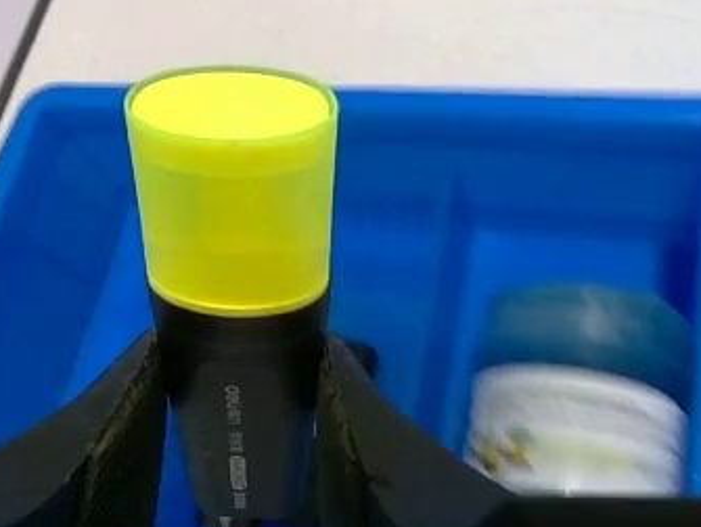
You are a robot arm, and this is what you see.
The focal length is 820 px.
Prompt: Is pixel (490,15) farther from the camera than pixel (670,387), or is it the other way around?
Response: pixel (490,15)

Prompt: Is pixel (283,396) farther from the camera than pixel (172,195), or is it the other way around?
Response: pixel (283,396)

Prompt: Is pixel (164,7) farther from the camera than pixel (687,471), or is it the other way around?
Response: pixel (164,7)

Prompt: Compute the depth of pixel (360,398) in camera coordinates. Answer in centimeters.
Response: 11.1

